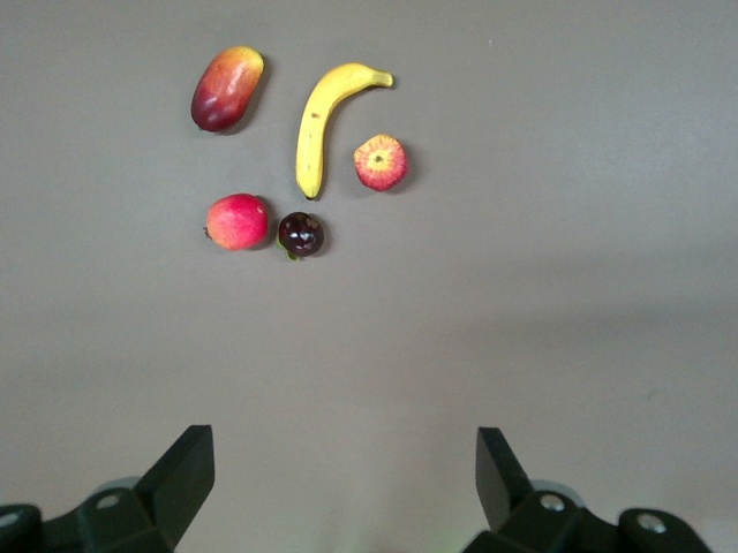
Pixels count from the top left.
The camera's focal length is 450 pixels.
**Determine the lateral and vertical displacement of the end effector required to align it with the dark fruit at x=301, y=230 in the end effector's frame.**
Left: 0.083 m / up: 0.091 m

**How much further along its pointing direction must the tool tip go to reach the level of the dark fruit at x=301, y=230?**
0.428 m

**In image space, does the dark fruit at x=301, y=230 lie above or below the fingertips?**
Above

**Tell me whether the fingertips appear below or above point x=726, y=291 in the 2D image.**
Below

